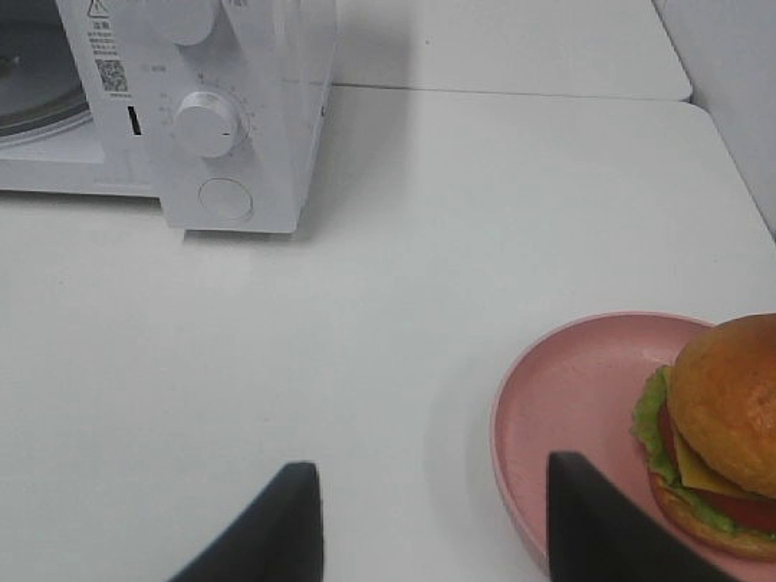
Query: How far ahead of your fingertips is the brown-bunned burger at <763, 431>, counting only the way the gripper faces?
A: 0.34 meters
B: 0.18 meters
C: 0.05 meters
D: 0.09 meters
Result: B: 0.18 meters
Query: Left or right of the gripper: the brown-bunned burger at <763, 431>?
A: left
B: right
Result: B: right
Query: Left or right: where is the round pink plate at <569, 417> relative to the jaws?
A: left
B: right
Result: B: right
Query: What is the depth gap between the gripper fingertips and the round pink plate at <569, 417>, along the approach direction only?
A: 0.27 meters
B: 0.12 meters
Result: A: 0.27 meters
